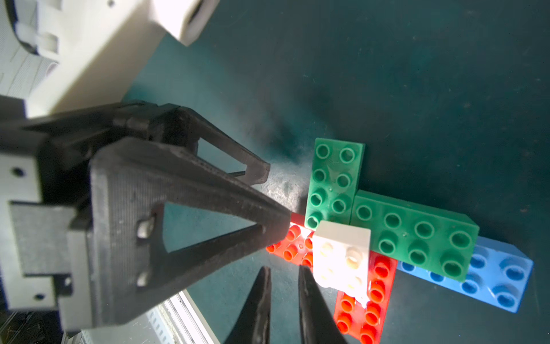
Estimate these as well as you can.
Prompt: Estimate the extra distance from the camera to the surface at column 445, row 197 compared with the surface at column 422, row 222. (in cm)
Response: 2.9 centimetres

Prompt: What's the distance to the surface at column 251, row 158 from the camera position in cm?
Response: 15.6 centimetres

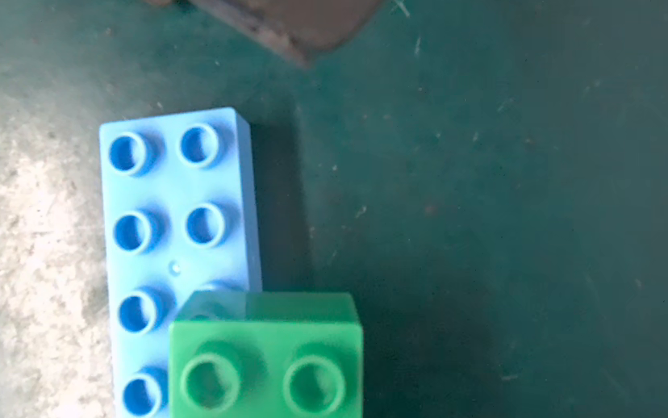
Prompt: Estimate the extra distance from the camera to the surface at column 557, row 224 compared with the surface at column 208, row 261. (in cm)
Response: 3.1 centimetres

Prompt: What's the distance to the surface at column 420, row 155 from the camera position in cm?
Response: 14.2 centimetres

